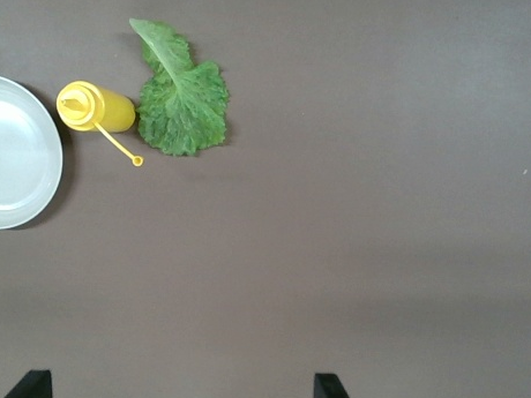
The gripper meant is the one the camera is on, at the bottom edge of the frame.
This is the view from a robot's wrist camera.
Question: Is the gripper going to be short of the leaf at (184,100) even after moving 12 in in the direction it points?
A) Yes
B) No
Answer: A

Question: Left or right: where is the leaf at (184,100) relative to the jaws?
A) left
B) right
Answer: A

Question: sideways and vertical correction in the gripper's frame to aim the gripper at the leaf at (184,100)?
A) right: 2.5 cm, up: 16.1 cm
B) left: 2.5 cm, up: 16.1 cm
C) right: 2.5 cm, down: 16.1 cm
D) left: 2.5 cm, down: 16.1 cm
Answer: B

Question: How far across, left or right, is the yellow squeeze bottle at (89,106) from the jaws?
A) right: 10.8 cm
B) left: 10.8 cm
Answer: B

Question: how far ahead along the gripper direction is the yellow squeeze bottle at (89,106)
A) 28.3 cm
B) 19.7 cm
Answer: A

